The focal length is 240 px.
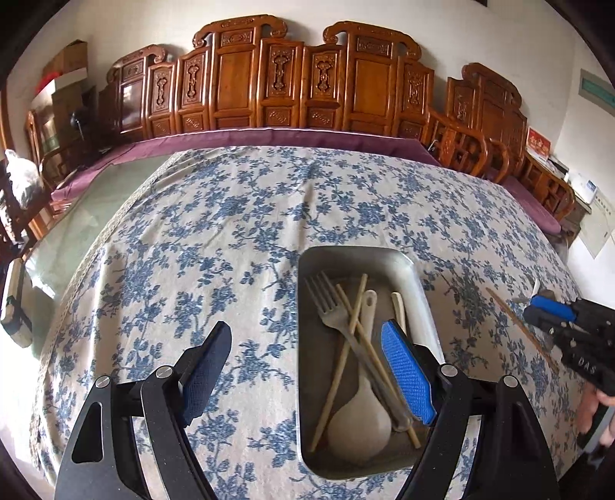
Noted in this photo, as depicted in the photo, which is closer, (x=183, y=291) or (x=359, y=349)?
(x=359, y=349)

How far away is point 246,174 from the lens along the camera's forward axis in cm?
45.0

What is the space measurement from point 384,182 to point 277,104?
87.7 cm

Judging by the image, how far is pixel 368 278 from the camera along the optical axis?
0.874 feet

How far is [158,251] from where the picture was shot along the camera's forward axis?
0.960 feet

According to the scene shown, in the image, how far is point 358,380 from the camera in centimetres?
19.7

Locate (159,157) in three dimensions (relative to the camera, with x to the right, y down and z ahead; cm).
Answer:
(-42.6, -30.1, 53.7)

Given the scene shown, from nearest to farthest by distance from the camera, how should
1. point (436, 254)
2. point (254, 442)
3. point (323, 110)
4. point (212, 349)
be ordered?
point (212, 349) → point (254, 442) → point (436, 254) → point (323, 110)

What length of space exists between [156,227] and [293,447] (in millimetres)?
361

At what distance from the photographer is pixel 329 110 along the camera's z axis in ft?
3.309

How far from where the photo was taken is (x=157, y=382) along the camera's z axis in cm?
6.4

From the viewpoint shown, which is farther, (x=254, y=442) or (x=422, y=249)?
(x=422, y=249)

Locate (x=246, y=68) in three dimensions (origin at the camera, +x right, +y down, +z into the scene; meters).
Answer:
(-0.308, -0.983, 0.876)

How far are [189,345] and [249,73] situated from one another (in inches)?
49.45

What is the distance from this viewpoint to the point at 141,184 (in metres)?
0.424

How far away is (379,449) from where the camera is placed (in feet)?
0.485

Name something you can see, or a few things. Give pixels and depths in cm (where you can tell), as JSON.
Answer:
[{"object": "pale rice spoon", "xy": [361, 419], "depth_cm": 15.8}, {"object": "chopstick", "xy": [521, 325]}, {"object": "metal tray", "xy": [419, 285], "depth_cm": 21.3}, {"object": "fork", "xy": [327, 308], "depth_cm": 23.4}]

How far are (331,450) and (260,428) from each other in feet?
0.208
